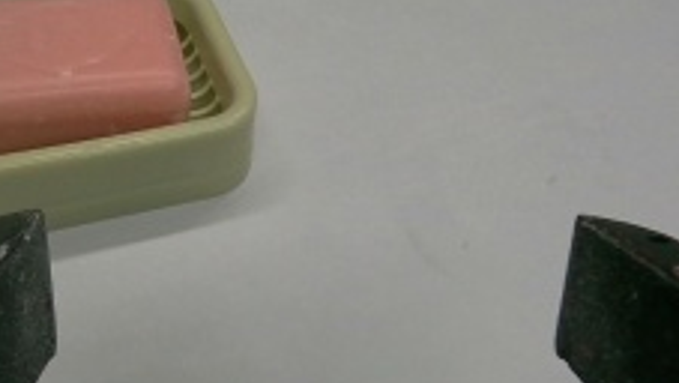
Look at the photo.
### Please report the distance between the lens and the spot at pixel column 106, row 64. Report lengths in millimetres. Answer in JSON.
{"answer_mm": 194}

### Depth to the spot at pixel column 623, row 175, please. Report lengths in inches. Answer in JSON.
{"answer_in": 11.3}

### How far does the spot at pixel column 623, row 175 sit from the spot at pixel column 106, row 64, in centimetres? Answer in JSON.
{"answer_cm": 21.1}

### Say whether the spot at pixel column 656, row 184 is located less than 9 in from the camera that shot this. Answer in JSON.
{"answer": false}

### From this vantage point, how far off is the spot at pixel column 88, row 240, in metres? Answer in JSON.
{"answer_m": 0.206}

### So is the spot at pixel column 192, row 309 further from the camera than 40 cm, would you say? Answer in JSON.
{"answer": false}

